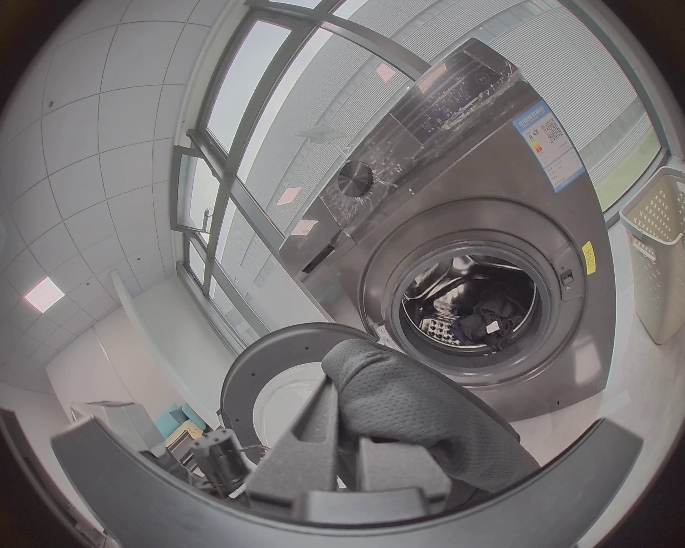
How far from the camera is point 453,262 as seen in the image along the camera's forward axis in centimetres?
53.2

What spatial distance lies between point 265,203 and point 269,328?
5.808ft

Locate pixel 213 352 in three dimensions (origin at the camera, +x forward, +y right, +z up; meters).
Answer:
(2.959, -2.497, -1.514)

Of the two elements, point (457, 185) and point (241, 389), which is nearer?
point (457, 185)

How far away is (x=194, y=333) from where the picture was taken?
9.516 ft

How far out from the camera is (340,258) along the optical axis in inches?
14.82

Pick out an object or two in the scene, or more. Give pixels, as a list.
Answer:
- laundry basket (661, 257)
- fabric (427, 414)

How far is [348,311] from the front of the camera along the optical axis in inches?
17.68

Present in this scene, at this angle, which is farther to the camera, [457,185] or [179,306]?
[179,306]

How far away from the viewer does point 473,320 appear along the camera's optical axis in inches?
17.76

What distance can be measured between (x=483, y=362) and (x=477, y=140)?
0.446 m

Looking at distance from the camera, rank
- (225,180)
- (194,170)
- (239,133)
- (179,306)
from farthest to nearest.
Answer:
1. (179,306)
2. (194,170)
3. (225,180)
4. (239,133)

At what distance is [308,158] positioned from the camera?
1.141 m

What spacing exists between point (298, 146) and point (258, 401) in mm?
1419

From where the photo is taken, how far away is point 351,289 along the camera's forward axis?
40.8 centimetres

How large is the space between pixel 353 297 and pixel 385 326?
0.106 meters

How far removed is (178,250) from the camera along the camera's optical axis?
9.304 ft

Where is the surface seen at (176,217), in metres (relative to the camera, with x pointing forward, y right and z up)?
(2.037, -2.396, 0.811)
